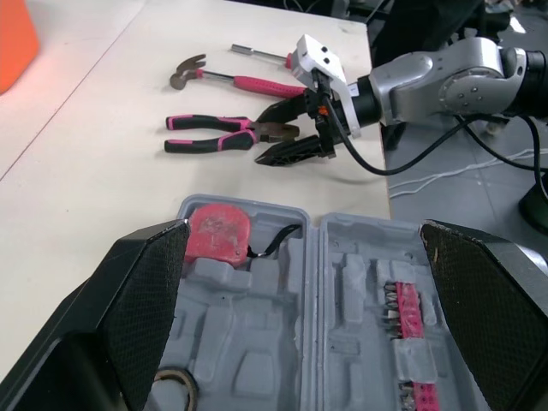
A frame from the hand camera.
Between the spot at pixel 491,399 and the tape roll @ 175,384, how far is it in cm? approximately 21.2cm
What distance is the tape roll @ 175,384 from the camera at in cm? approximately 22.8cm
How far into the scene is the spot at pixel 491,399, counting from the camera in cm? approximately 6.9cm
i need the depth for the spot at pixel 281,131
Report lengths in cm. approximately 39.5cm
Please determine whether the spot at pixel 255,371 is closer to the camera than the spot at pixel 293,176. yes
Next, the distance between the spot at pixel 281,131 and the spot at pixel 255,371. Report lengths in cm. approximately 25.9cm
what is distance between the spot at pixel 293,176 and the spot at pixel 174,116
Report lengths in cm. approximately 15.6cm
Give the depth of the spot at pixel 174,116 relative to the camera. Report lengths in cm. approximately 38.9cm
